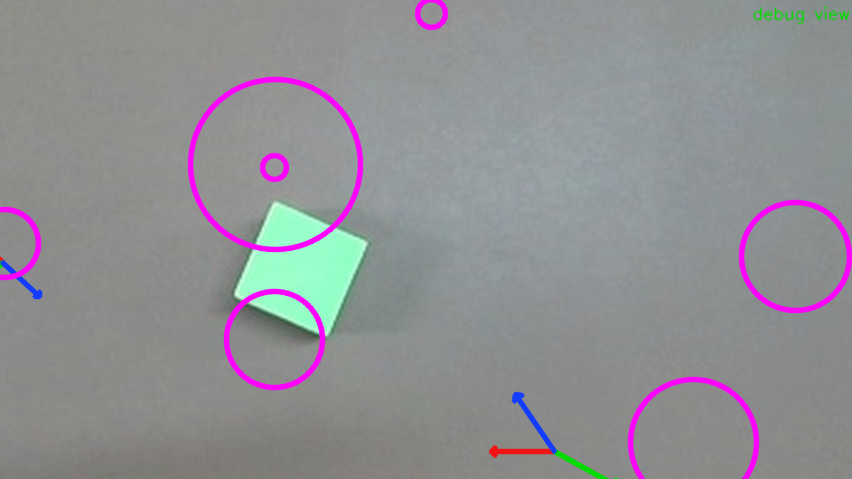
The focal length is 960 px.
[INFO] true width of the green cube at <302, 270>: 6.2 centimetres.
